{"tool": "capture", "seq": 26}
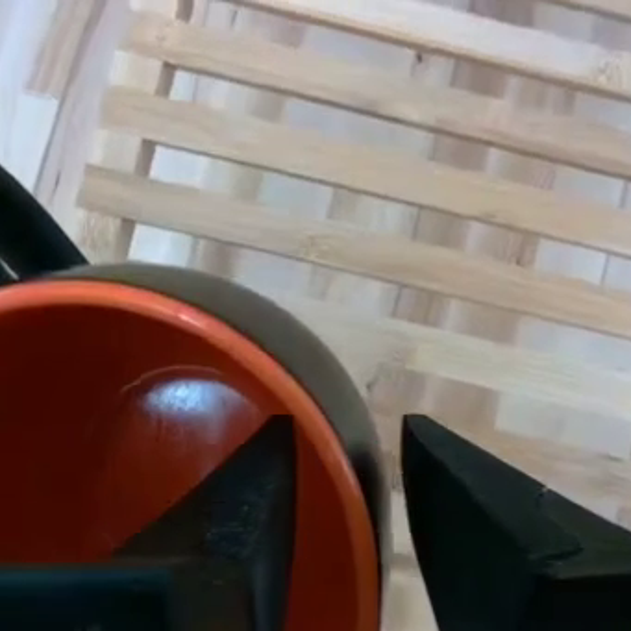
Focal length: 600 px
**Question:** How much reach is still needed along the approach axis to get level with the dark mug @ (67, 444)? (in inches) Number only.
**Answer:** 1.2

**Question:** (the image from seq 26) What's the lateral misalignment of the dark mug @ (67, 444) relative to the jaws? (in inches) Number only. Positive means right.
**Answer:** -2.6

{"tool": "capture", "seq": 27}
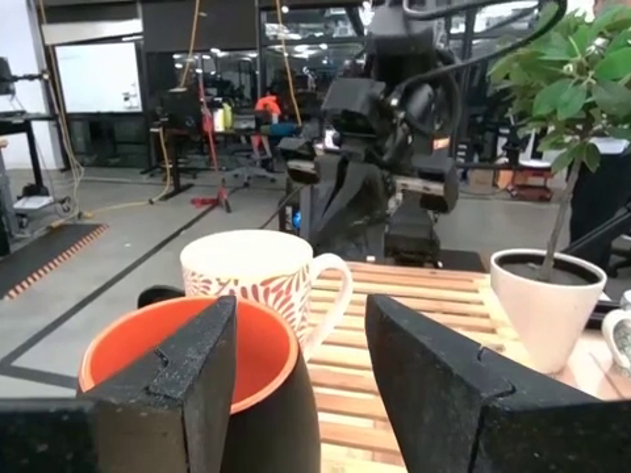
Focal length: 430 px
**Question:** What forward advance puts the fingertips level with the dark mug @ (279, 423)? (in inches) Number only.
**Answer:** 1.0

